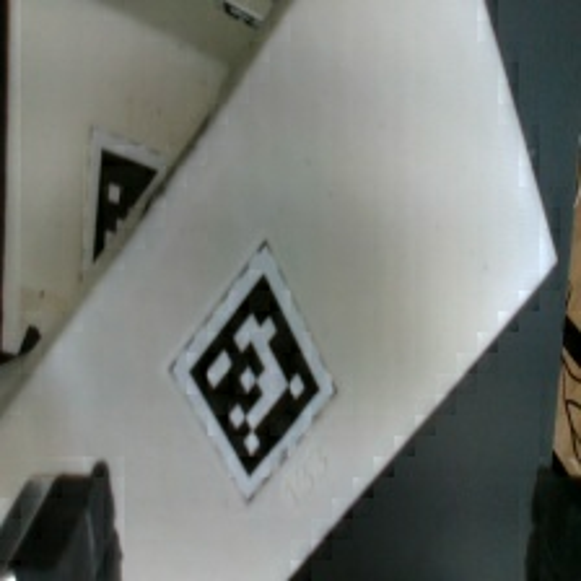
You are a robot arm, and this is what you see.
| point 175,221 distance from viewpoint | 7.7 centimetres |
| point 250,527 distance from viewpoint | 9.5 centimetres |
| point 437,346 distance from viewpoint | 9.3 centimetres |
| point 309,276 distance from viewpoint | 8.5 centimetres |
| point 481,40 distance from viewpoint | 7.9 centimetres |
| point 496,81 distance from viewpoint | 8.2 centimetres |
